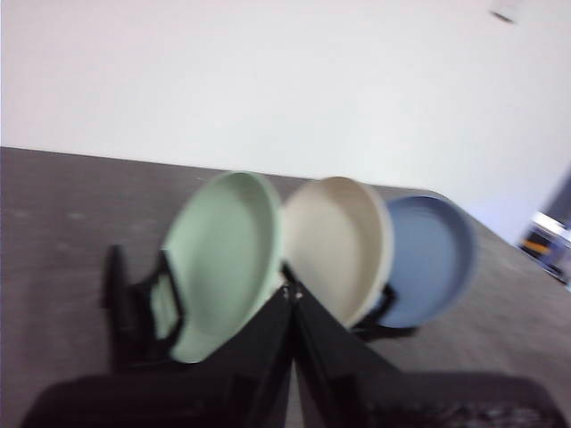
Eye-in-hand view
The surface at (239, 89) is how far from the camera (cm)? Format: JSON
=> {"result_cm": 78.4}
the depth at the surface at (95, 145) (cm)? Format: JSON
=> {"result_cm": 72.7}
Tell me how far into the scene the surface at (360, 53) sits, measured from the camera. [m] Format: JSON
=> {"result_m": 0.848}
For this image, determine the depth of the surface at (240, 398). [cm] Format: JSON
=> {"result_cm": 6.2}
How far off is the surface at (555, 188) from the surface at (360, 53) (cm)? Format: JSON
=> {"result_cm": 110.8}
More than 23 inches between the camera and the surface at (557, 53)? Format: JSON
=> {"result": true}
